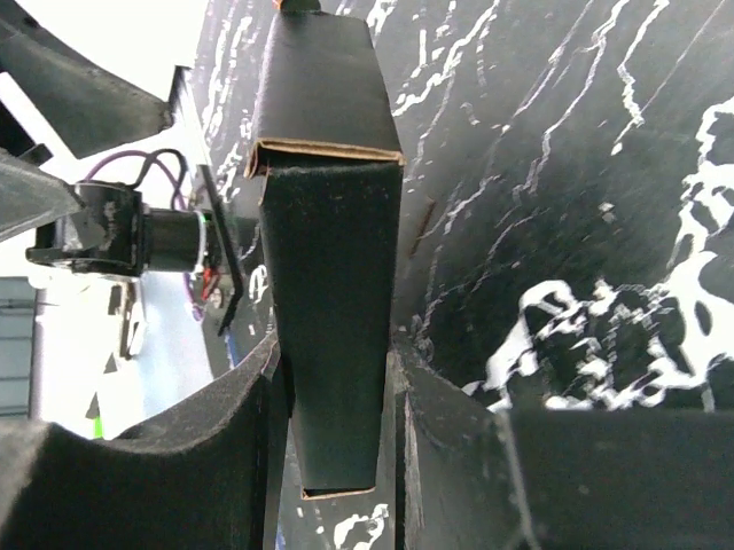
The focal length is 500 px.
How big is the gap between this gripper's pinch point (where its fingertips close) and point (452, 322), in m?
0.076

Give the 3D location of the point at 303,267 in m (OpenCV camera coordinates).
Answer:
(-0.013, -0.001, 0.099)

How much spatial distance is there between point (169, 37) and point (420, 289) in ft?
1.872

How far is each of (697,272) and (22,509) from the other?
0.151 meters

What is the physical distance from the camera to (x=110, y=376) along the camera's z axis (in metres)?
1.062

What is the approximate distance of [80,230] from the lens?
41.0cm

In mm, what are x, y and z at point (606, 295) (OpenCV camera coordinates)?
(74, 6, 154)

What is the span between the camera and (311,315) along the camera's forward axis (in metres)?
0.108

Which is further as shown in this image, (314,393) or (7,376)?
(7,376)

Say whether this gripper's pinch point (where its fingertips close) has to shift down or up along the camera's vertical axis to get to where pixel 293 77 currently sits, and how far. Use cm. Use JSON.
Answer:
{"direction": "up", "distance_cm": 6.0}

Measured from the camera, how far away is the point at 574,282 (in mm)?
164

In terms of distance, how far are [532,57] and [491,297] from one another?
3.53 inches

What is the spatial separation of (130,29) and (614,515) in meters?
0.721

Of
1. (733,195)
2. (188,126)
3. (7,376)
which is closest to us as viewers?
(733,195)

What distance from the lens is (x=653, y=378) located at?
0.141 metres

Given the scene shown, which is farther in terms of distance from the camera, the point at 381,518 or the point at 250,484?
the point at 381,518

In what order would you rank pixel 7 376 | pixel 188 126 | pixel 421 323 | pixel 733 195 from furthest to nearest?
pixel 7 376, pixel 188 126, pixel 421 323, pixel 733 195

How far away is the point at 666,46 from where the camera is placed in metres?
0.142

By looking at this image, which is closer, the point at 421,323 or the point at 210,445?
the point at 210,445

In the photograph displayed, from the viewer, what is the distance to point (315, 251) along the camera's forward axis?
9.6cm

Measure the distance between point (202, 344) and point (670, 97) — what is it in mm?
482

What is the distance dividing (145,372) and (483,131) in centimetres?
75.4

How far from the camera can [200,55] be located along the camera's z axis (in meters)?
0.604

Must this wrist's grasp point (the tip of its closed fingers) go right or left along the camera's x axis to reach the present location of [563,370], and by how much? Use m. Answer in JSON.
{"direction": "right", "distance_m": 0.074}

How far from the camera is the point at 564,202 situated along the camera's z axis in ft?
0.551

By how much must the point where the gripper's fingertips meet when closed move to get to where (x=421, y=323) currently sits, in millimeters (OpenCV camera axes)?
(33, 3, 78)

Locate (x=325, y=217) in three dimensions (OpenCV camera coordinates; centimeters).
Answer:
(-0.8, -1.1, 9.1)
